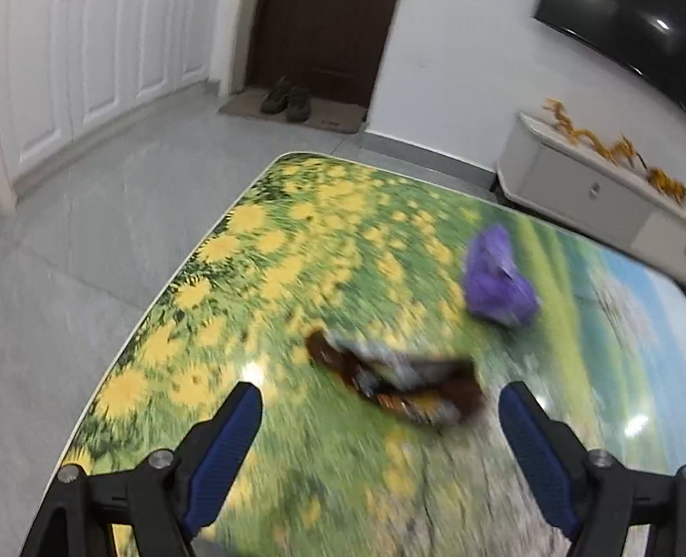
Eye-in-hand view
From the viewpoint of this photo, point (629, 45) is 84.1 centimeters away.
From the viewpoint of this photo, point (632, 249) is 118.0 centimeters away.
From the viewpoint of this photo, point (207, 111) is 171.5 centimeters away.
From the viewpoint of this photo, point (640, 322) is 27.9 centimeters away.
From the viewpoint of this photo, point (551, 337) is 24.5 centimeters away.
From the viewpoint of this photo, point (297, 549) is 12.5 centimeters away.
